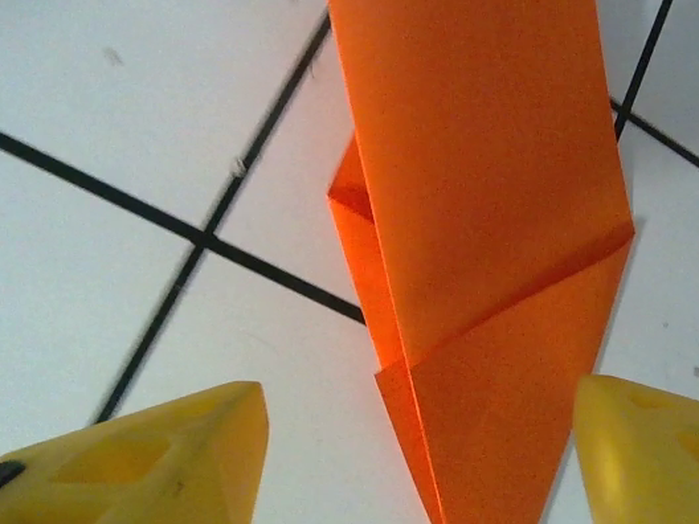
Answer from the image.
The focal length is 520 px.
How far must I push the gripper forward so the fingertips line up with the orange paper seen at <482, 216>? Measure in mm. Around 54 mm forward.
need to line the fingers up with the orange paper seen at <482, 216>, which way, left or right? It's right for the orange paper seen at <482, 216>.
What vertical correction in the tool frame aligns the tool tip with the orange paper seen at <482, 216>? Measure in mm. Around 11 mm up, I think.
